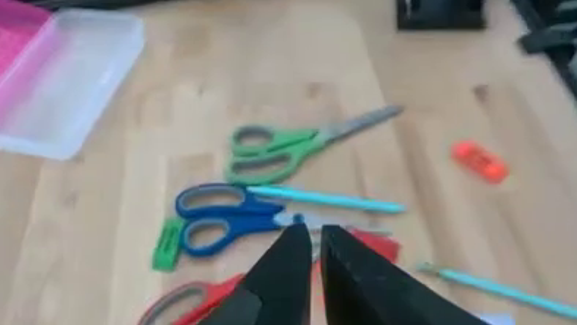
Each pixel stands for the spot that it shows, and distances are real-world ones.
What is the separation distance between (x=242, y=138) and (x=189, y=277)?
0.157m

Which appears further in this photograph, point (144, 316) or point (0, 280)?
point (0, 280)

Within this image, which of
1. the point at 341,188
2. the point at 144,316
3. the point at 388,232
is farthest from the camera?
the point at 341,188

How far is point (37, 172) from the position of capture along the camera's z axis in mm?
497

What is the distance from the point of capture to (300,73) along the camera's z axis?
0.546 meters

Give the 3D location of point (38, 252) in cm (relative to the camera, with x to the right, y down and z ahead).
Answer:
(-23.6, 8.5, 43.7)

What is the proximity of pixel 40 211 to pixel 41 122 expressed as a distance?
124 millimetres

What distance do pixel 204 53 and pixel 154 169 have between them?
0.579 ft

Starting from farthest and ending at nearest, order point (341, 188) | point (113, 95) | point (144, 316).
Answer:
point (113, 95) > point (341, 188) > point (144, 316)

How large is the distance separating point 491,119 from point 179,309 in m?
0.350

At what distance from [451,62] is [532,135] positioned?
0.403ft

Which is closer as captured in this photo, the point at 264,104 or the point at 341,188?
the point at 341,188

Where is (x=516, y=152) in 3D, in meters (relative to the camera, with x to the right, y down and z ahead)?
(0.215, -0.009, 0.455)

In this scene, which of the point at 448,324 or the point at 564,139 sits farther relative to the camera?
the point at 564,139

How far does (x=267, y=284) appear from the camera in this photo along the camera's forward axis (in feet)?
0.245

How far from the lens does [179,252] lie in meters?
0.421

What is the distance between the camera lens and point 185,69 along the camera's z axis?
22.45 inches

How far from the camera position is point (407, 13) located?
567mm

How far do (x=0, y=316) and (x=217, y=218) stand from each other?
207 mm

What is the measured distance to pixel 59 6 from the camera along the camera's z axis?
2.129ft

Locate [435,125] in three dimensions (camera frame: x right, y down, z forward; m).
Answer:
(0.148, -0.038, 0.484)

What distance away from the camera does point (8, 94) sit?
0.543 m

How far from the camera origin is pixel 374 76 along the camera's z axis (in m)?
0.533
